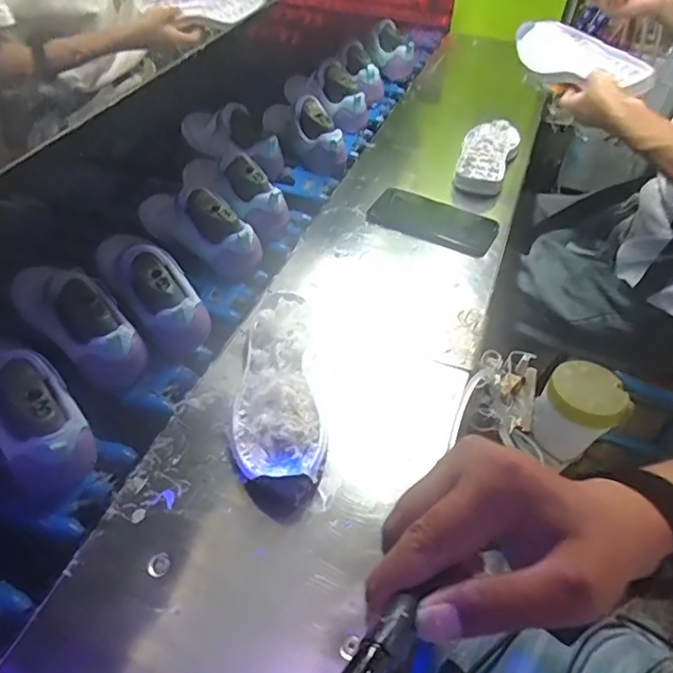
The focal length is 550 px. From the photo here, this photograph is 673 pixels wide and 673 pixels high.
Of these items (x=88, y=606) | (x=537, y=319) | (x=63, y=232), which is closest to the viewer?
(x=88, y=606)

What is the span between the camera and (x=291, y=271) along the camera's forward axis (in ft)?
2.107

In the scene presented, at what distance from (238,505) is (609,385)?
0.381 m

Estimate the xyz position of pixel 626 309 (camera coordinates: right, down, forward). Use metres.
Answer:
(0.403, -0.037, 0.762)

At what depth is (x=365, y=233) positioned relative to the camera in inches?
27.43

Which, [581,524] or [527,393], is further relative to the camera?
[527,393]

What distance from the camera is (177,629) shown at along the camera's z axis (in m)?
0.379

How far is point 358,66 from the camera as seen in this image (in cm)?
99.2

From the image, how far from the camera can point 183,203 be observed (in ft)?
2.183

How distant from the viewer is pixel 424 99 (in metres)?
1.219

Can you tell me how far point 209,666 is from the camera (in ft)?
1.203

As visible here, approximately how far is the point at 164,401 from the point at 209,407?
7.5 cm

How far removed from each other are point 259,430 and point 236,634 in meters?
0.151

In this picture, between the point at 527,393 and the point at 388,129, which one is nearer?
the point at 527,393

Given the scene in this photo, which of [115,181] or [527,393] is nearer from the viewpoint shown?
[527,393]

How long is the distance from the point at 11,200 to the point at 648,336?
932 mm

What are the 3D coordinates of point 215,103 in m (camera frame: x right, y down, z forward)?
(-0.244, -0.470, 1.107)

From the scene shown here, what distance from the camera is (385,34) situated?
1.068 metres

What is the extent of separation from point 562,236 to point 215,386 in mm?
634

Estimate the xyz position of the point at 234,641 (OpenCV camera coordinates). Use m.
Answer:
(-0.070, 0.210, 0.378)

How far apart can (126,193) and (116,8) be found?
302 mm

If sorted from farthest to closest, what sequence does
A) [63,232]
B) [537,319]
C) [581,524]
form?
1. [537,319]
2. [63,232]
3. [581,524]

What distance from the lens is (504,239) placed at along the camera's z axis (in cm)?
69.5
